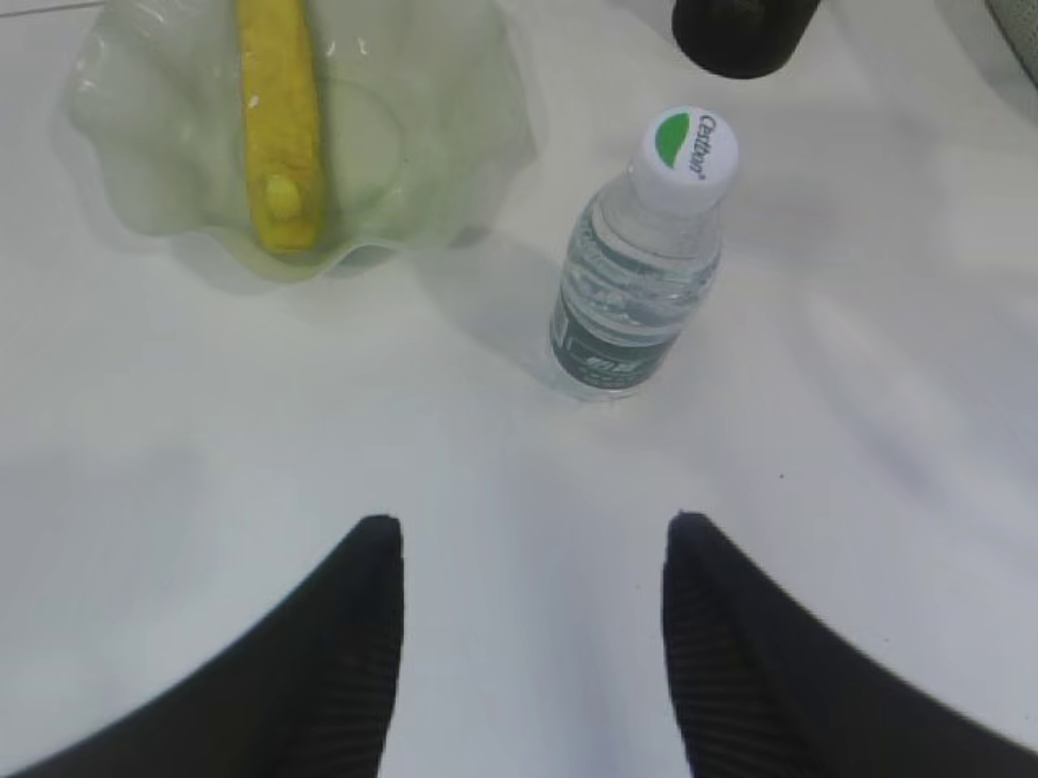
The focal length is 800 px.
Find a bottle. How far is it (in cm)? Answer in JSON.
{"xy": [639, 268], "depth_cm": 28.8}
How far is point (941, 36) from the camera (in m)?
0.513
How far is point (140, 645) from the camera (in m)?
0.348
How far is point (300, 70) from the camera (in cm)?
42.2
